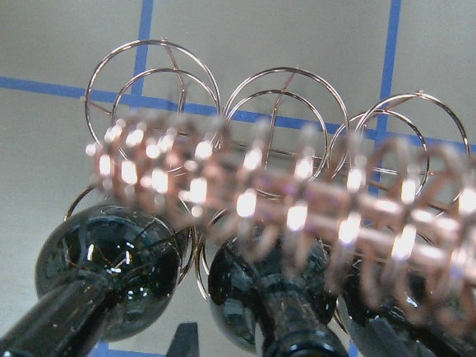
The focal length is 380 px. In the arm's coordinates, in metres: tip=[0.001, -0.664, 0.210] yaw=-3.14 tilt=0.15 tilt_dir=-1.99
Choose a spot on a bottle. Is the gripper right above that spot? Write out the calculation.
Bottle: pixel (273, 314)
Going straight down, the gripper lands at: (281, 337)
Offset right in the picture ≈ -0.004 m
Offset up in the picture ≈ 0.013 m
Picture right, in the arm's axes = (cos(yaw), sin(yaw)) = (cos(-3.14), sin(-3.14)) = (-1.000, -0.002)
Picture up, in the arm's axes = (-sin(yaw), cos(yaw)) = (0.002, -1.000)
Move = offset right · picture right + offset up · picture up = -0.004 · (-1.000, -0.002) + 0.013 · (0.002, -1.000) = (0.004, -0.013) m
Target = tip + move = (0.001, -0.664) + (0.004, -0.013) = (0.005, -0.677) m
Distance to move = √(0.004² + (-0.013)²) = 0.014 m
Lined up (within 0.02 m)? 0.014 < 0.02, so yes
